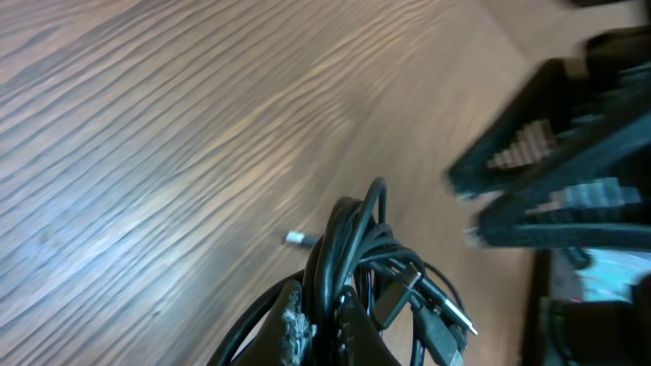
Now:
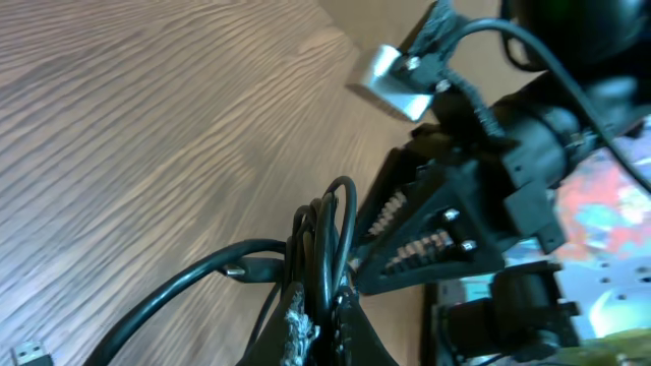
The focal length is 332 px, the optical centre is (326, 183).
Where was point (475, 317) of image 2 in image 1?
[609, 322]
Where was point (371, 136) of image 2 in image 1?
[483, 95]
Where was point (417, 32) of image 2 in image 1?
moved
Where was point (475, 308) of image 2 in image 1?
[605, 311]
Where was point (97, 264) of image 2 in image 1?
[194, 202]
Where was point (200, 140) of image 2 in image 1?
[299, 84]
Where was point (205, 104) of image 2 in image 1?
[305, 45]
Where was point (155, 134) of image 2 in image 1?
[254, 74]
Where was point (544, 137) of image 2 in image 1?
out of view
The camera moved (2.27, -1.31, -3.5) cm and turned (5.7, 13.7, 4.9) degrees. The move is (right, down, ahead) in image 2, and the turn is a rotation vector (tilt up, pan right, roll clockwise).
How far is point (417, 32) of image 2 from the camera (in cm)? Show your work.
In image 1: it moved, so can't triangulate
Estimated depth ≈ 15.6 cm
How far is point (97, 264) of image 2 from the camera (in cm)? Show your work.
In image 1: (194, 202)
Lens distortion: small
Corrected for the turn = (194, 202) rotated by (-5.7, -13.7, -4.9) degrees = (92, 257)
Shift in y = 257 - 264 = -7 px, too small to triangulate
Estimated depth ≈ 22.7 cm
